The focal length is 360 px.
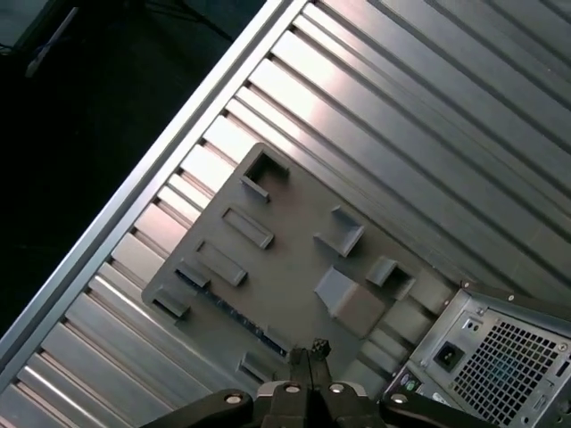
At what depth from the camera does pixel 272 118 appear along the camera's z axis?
380 mm

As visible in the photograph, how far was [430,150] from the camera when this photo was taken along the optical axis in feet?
1.248

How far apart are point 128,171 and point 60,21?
463mm

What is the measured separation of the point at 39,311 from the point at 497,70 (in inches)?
21.91

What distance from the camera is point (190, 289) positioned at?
36.4cm

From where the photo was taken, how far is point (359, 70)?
15.09 inches

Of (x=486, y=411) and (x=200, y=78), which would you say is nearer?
(x=486, y=411)

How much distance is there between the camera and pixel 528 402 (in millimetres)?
225

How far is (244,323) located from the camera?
0.360 metres

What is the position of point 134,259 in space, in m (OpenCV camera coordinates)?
(-0.159, 0.043, 0.373)

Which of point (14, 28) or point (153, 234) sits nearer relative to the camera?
point (153, 234)

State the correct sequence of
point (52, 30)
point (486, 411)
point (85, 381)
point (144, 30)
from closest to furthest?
point (486, 411) < point (85, 381) < point (52, 30) < point (144, 30)

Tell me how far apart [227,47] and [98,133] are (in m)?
0.530

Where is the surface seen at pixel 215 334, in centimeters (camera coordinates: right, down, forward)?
(-7.1, 12.0, 36.4)

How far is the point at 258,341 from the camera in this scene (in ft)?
1.190

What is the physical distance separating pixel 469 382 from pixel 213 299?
0.243 meters

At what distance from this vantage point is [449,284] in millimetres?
377

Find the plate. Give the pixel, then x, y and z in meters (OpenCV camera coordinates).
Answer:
(294, 259), at (0.011, 0.042, 0.367)
